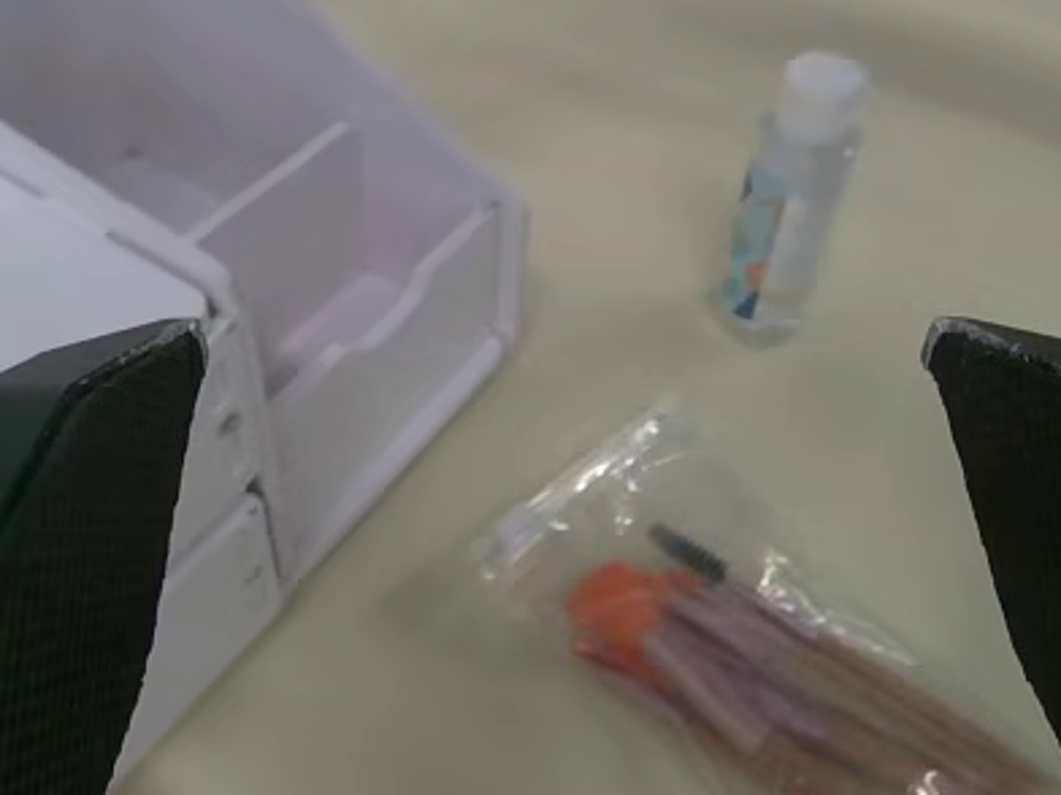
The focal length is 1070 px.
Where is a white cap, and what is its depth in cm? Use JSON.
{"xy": [824, 85], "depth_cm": 31.7}
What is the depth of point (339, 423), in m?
0.283
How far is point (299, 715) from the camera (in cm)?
28.1
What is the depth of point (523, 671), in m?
0.289
